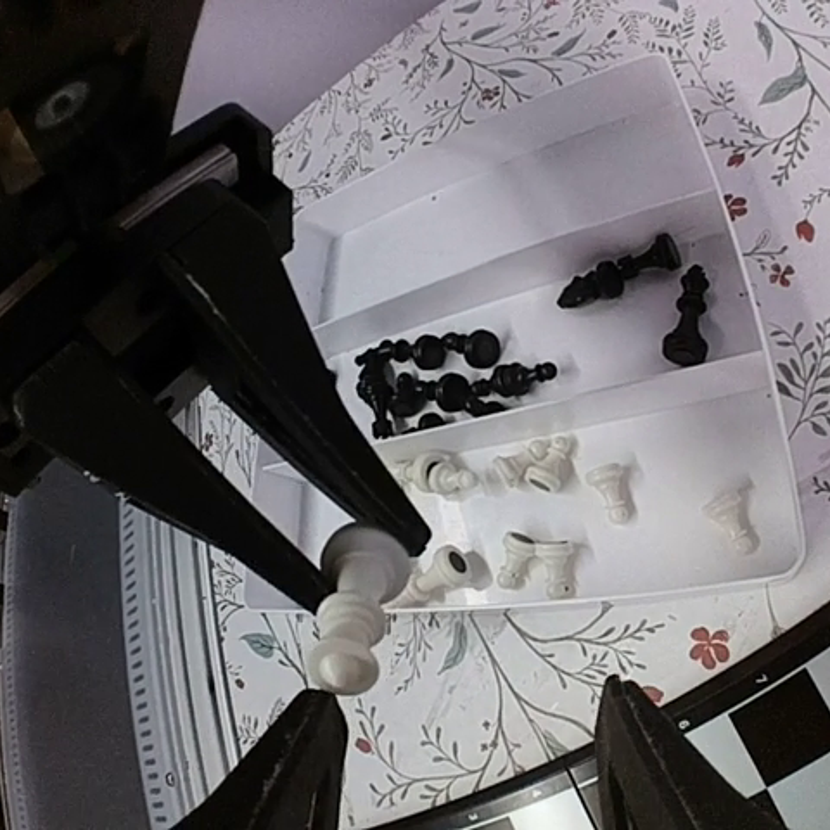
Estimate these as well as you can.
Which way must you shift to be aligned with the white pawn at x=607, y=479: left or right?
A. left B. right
B. right
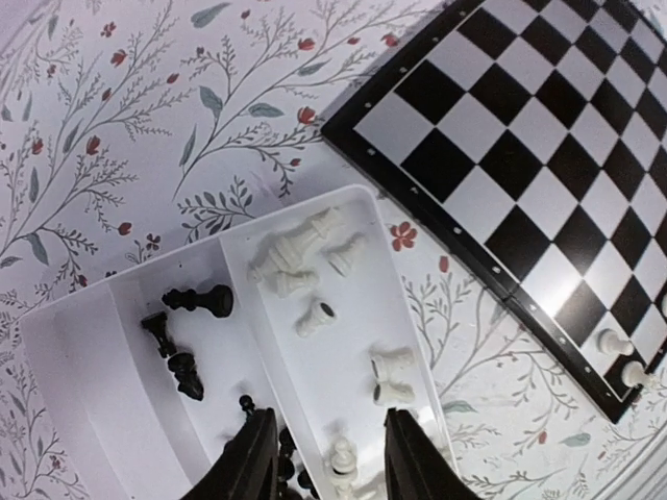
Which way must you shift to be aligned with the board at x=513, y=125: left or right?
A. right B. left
A. right
